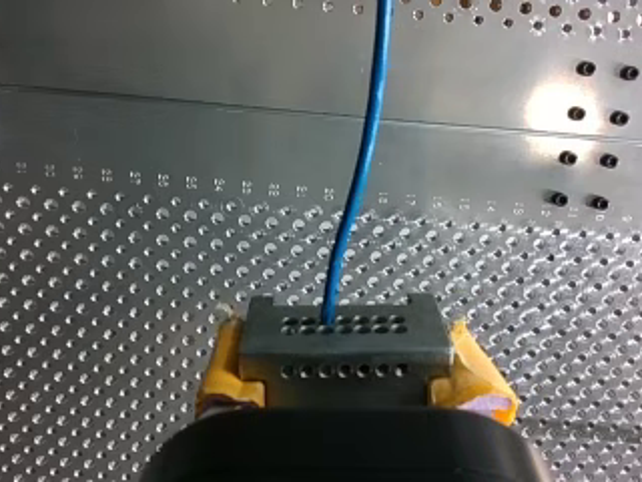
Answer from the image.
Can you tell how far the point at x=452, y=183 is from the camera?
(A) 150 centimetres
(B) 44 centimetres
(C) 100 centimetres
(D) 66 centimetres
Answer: (B)
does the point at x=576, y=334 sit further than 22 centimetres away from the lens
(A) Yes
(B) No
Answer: (A)
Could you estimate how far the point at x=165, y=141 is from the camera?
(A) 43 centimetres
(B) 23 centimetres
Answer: (A)
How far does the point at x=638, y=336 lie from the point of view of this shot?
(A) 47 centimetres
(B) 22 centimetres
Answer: (A)
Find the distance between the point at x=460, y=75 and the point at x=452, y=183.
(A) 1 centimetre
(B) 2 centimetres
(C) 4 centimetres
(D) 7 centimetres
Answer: (D)
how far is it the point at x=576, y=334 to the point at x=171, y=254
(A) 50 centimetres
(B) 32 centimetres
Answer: (B)
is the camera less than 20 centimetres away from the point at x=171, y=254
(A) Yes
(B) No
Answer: (B)
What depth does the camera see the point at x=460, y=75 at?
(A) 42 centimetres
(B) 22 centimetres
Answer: (A)
